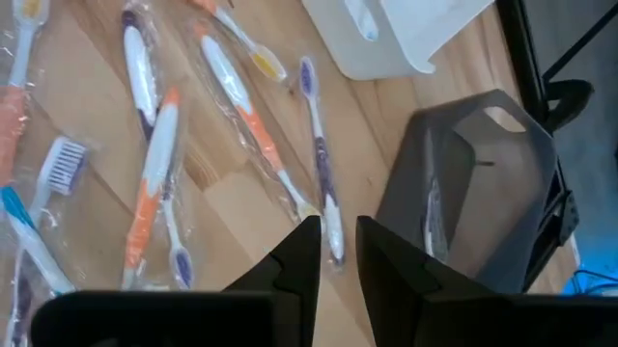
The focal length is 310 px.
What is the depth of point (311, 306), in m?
0.076
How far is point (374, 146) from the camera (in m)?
0.300
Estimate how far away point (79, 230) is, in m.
0.190
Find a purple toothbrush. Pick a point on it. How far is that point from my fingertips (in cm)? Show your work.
Where the fingertips would meet: pixel (339, 228), depth ≈ 10.9 cm
Purple toothbrush: pixel (322, 178), depth ≈ 27.3 cm
Forward = object depth − fingertip depth = 27.3 − 10.9 = 16.4 cm
Right of the fingertips ≈ 0.1 cm
Down from the fingertips ≈ -1.5 cm
Straight-line distance = √(forward² + right² + down²) = √(16.4² + 0.1² + (-1.5)²) = 16.5 cm
